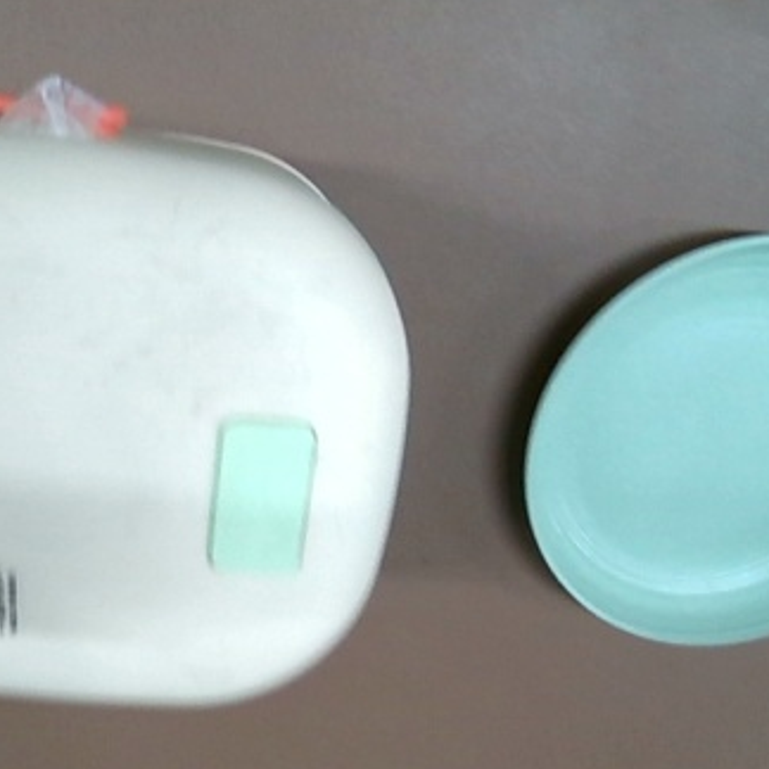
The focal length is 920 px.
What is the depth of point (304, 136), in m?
0.379
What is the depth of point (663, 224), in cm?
39.7
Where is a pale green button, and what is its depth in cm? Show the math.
Location: (262, 492)
Endpoints: (214, 492), (310, 501)
Apparent span = sqrt((310 - 214)^2 + (501 - 492)^2) = 96 px
Actual span ≈ 2.6 cm
Distance from the camera = focal length * actual span / apparent span = 920 * 2.6 / 96 = 24.9 cm
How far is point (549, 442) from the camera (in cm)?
42.1
